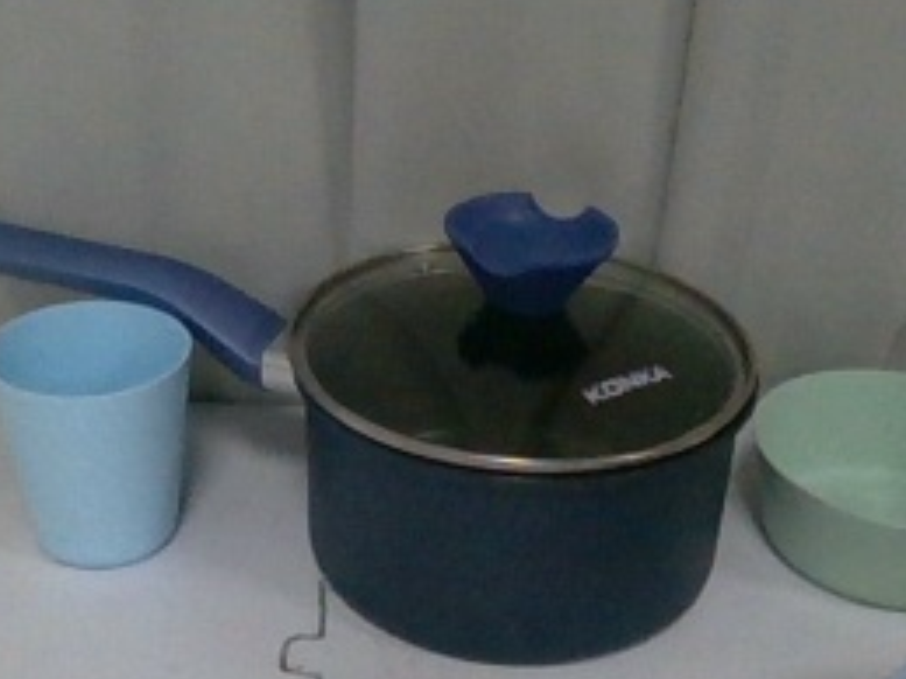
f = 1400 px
Prompt: If the blue cup is the target, which direction of camera turn would worsen the aim, right or left?
Response: Right

Prompt: Should the camera pan left to bring the blue cup to the centre of the shot?
Response: Yes

